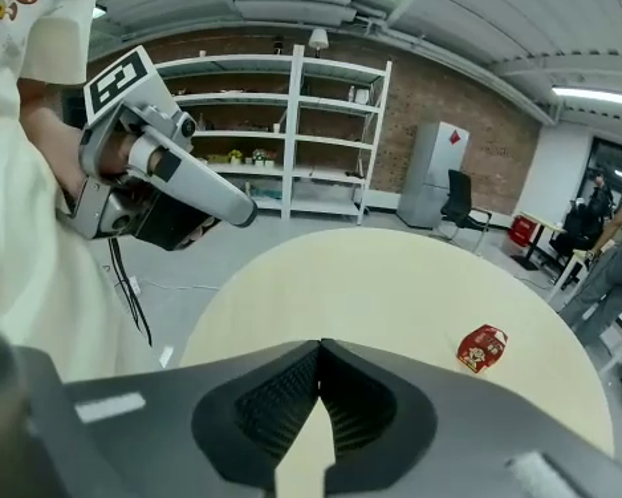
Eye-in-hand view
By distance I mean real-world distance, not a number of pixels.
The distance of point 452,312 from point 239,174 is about 118in.
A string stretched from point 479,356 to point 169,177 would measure 19in.
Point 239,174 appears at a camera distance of 108in.
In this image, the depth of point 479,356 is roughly 10in.
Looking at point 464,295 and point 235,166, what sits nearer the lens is point 464,295.
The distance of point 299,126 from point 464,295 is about 108in.
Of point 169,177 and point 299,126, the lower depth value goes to point 169,177.
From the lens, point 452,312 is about 16in away.
